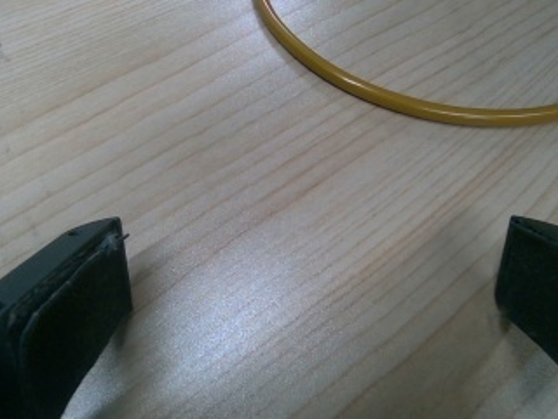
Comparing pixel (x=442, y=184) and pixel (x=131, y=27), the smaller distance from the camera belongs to pixel (x=442, y=184).
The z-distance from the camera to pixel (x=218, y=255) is 10.4 centimetres.
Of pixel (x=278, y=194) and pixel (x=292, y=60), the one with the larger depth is pixel (x=292, y=60).
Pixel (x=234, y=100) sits 12.9 centimetres from the camera.
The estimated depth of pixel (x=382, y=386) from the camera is 9.0 centimetres.
